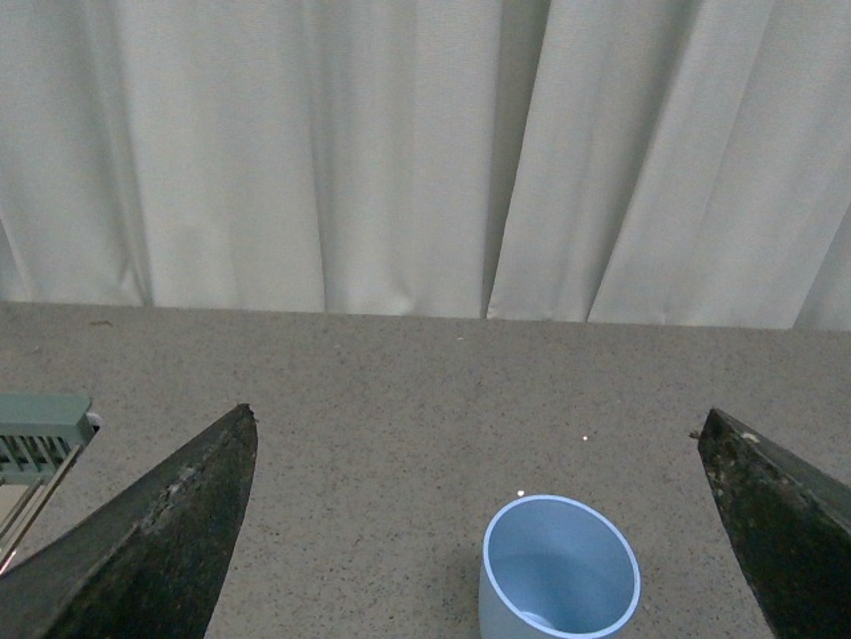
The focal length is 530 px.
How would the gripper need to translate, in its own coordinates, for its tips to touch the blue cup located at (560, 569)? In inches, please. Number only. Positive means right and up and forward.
[2.9, -8.7, 5.0]
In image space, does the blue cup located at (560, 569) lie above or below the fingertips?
below
